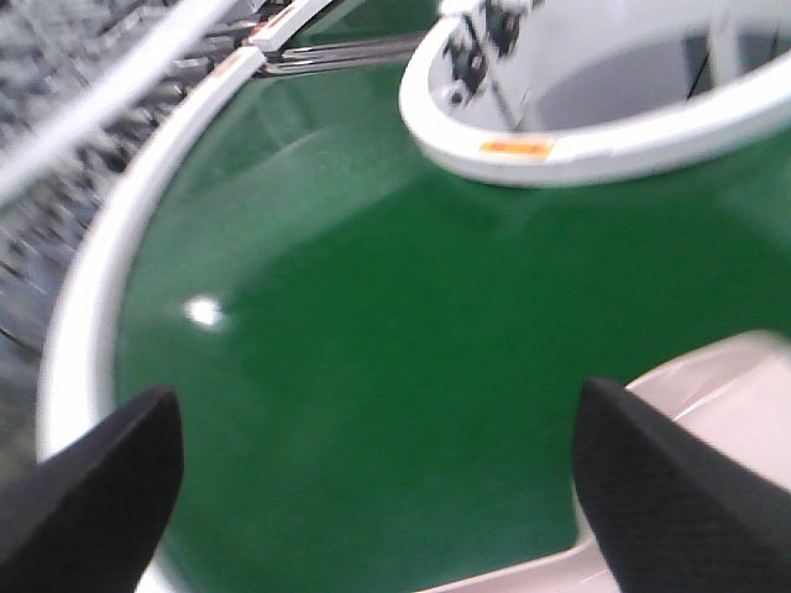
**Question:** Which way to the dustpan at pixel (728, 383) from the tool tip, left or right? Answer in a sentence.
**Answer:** To bring the tool in line with the dustpan at pixel (728, 383), nudge it right.

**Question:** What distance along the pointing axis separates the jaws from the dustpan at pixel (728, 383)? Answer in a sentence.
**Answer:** Looking down the gripper's axis, the fingertips are behind the dustpan at pixel (728, 383) by 24.0cm.

